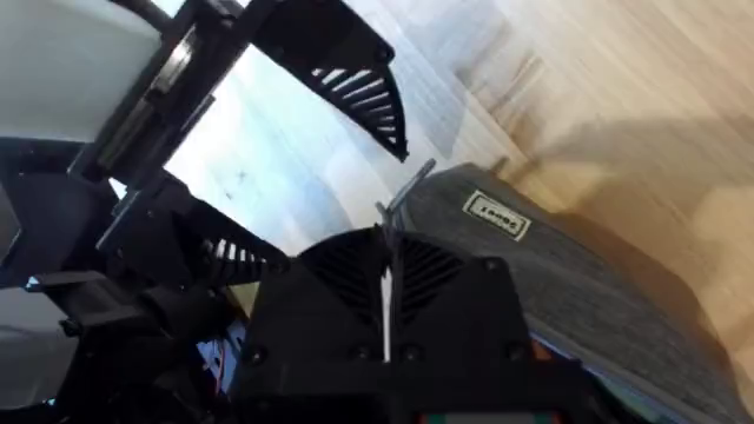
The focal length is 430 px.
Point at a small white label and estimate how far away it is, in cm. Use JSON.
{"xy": [480, 206], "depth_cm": 24.0}
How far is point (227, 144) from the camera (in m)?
0.40
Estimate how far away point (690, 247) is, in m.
0.25
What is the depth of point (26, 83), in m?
0.14
